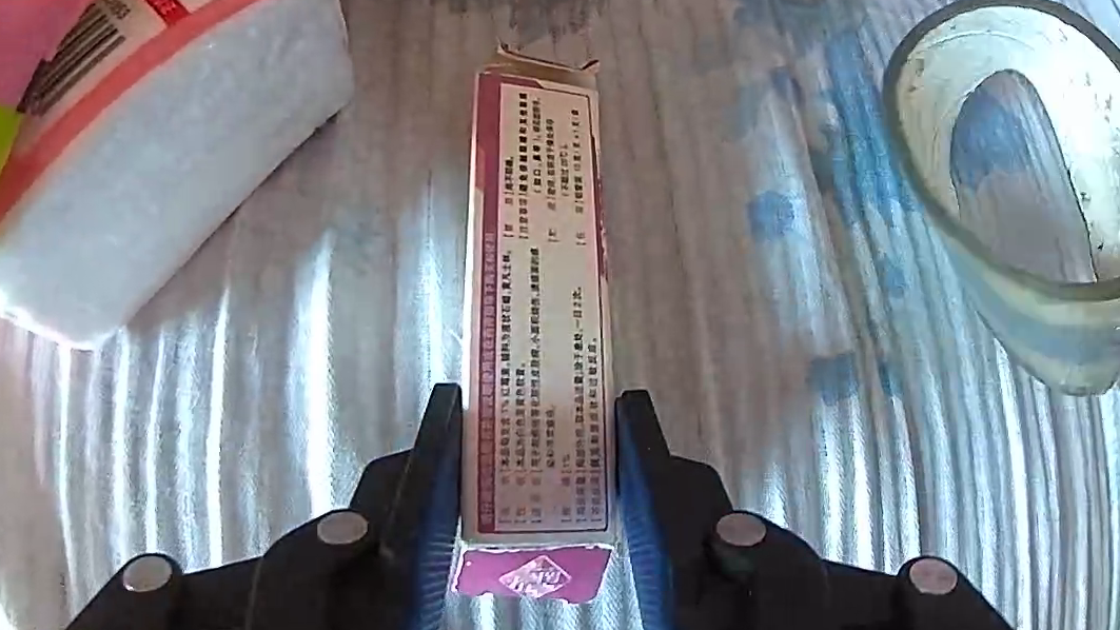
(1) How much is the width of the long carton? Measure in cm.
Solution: 2.5
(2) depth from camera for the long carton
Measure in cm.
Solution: 11.7
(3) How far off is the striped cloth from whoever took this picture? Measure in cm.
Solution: 9.5
